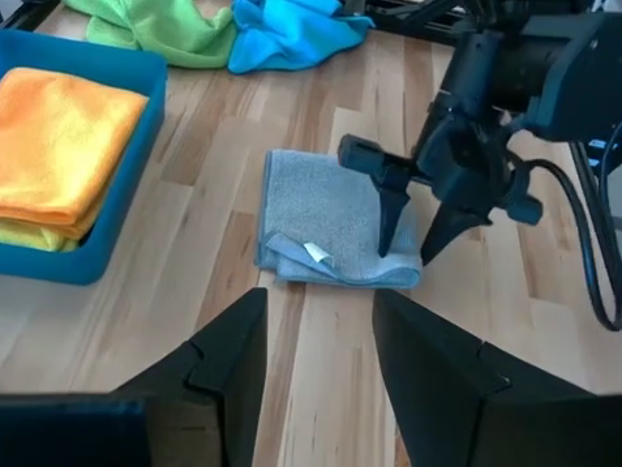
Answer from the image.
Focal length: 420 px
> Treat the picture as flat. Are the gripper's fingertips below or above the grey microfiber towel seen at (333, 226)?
below
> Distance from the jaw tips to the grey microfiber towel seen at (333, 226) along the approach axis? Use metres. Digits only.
0.304
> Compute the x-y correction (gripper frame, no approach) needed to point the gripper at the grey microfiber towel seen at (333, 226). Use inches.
right by 1.3 and down by 3.1
